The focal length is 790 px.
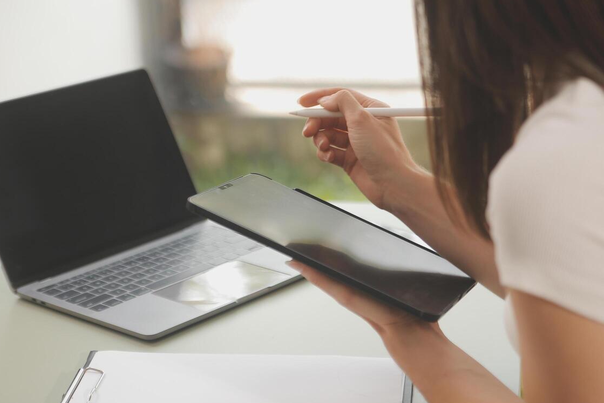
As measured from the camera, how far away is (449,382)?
0.65 m

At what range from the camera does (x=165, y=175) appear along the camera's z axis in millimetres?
1064

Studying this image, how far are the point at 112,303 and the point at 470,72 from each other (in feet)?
1.64

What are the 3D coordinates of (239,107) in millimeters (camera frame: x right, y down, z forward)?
(-225, -336, 2844)

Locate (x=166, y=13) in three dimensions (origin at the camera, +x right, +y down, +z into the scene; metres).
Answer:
(-0.46, -0.64, 2.71)

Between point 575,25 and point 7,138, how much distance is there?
2.14 feet

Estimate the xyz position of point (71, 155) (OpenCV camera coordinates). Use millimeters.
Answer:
(-283, -56, 972)

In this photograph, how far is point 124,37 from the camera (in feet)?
8.21

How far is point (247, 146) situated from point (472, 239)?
2.16m

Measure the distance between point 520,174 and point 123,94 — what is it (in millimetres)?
683

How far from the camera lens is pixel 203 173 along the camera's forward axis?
9.53 feet

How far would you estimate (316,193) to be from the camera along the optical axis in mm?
2766

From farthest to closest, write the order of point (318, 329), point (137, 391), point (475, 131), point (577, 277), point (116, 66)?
point (116, 66), point (318, 329), point (137, 391), point (475, 131), point (577, 277)

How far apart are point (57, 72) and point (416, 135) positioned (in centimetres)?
139

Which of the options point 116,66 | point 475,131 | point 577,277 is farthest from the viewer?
point 116,66

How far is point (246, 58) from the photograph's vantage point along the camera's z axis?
2759mm

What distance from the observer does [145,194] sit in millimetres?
1037

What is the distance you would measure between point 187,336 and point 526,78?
44 cm

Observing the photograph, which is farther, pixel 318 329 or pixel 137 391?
pixel 318 329

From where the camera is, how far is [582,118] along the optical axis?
0.50 meters

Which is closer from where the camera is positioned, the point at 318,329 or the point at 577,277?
the point at 577,277

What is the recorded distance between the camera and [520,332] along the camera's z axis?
0.52m

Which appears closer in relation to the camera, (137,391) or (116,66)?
(137,391)
